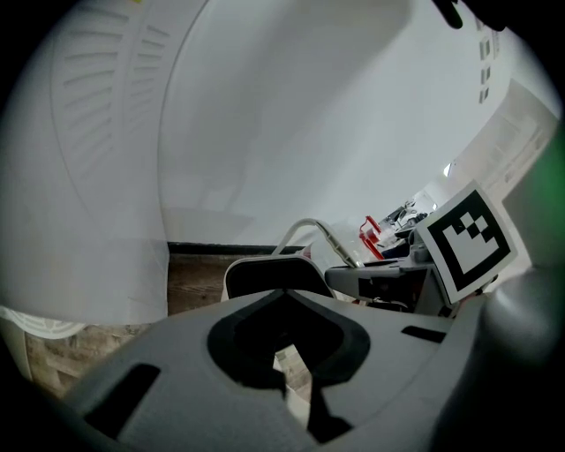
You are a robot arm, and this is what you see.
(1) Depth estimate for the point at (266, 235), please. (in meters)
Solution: Approximately 0.592 meters.
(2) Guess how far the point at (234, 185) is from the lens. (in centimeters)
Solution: The point at (234, 185) sits about 32.7 centimeters away.
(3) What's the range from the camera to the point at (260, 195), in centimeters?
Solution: The camera is 38.5 centimeters from the point at (260, 195).
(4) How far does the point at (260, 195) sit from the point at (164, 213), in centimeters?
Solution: Close to 29.2 centimeters.
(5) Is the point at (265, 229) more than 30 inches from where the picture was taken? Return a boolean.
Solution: False
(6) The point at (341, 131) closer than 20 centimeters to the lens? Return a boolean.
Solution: False
